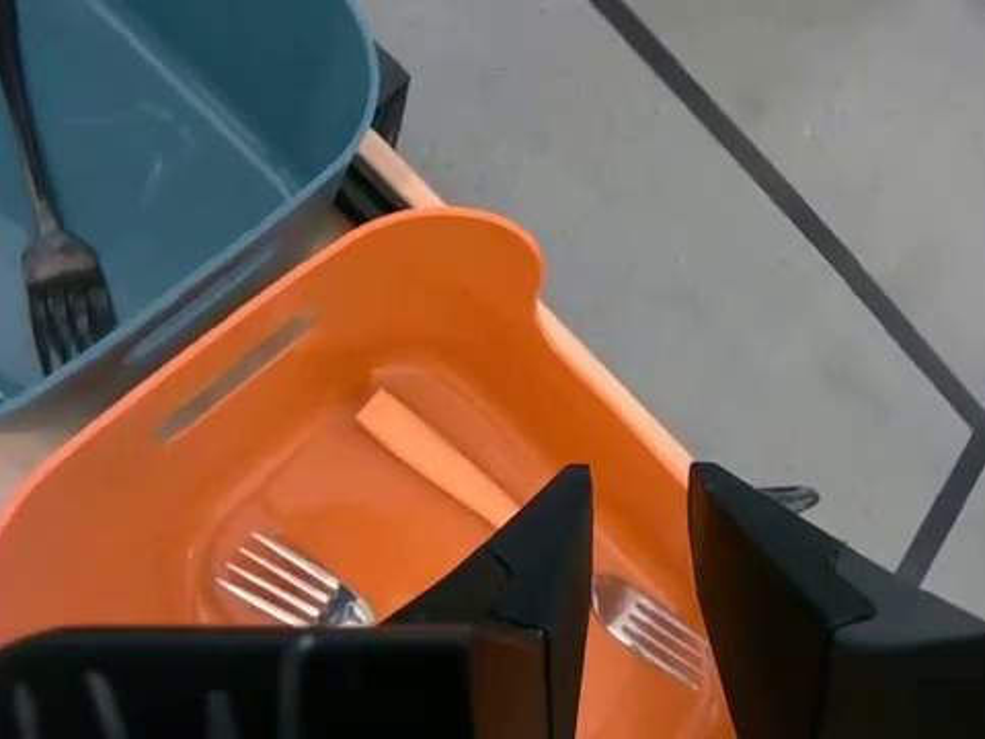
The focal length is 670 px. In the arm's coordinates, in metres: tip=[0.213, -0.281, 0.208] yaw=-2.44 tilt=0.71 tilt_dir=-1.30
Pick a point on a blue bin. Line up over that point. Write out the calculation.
Blue bin: pixel (204, 95)
Where the gripper would land: (449, 533)
Error right in the picture ≈ -0.124 m
Error up in the picture ≈ 0.187 m
Picture right, in the arm's axes = (cos(yaw), sin(yaw)) = (cos(-2.44), sin(-2.44)) = (-0.764, -0.645)
Picture up, in the arm's axes = (-sin(yaw), cos(yaw)) = (0.645, -0.764)
Move = error right × picture right + error up × picture up = -0.124 × (-0.764, -0.645) + 0.187 × (0.645, -0.764) = (0.215, -0.063) m
Target = tip + move = (0.213, -0.281) + (0.215, -0.063) = (0.428, -0.344) m
Distance to move = √(0.215² + (-0.063)²) = 0.224 m
Lined up before moving (within 0.02 m)? 0.224 ≥ 0.02, so no
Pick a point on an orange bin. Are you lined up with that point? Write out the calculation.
Orange bin: pixel (230, 452)
Where the gripper would land: (449, 533)
Error right in the picture ≈ -0.088 m
Error up in the picture ≈ 0.026 m
Picture right, in the arm's axes = (cos(yaw), sin(yaw)) = (cos(-2.44), sin(-2.44)) = (-0.764, -0.645)
Picture up, in the arm's axes = (-sin(yaw), cos(yaw)) = (0.645, -0.764)
Move = error right × picture right + error up × picture up = -0.088 × (-0.764, -0.645) + 0.026 × (0.645, -0.764) = (0.084, 0.037) m
Target = tip + move = (0.213, -0.281) + (0.084, 0.037) = (0.297, -0.244) m
Distance to move = √(0.084² + 0.037²) = 0.092 m
Lined up (within 0.02 m)? 0.092 ≥ 0.02, so no
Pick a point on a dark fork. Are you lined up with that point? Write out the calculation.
Dark fork: pixel (70, 308)
Where the gripper would land: (449, 533)
Error right in the picture ≈ -0.156 m
Error up in the picture ≈ 0.082 m
Picture right, in the arm's axes = (cos(yaw), sin(yaw)) = (cos(-2.44), sin(-2.44)) = (-0.764, -0.645)
Picture up, in the arm's axes = (-sin(yaw), cos(yaw)) = (0.645, -0.764)
Move = error right × picture right + error up × picture up = -0.156 × (-0.764, -0.645) + 0.082 × (0.645, -0.764) = (0.172, 0.038) m
Target = tip + move = (0.213, -0.281) + (0.172, 0.038) = (0.385, -0.243) m
Distance to move = √(0.172² + 0.038²) = 0.176 m
Lined up (within 0.02 m)? 0.176 ≥ 0.02, so no
